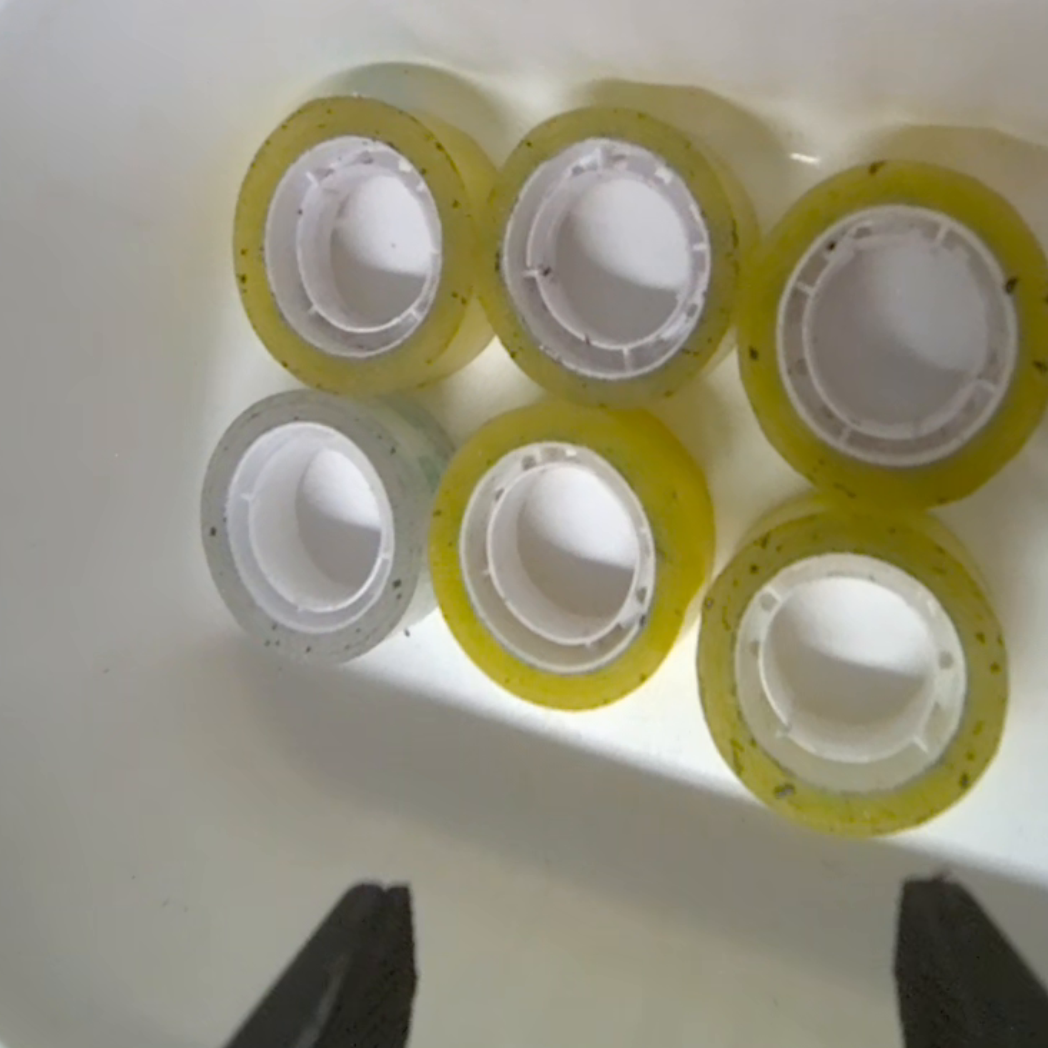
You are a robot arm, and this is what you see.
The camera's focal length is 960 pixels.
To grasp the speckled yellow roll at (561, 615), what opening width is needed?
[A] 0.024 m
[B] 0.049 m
B
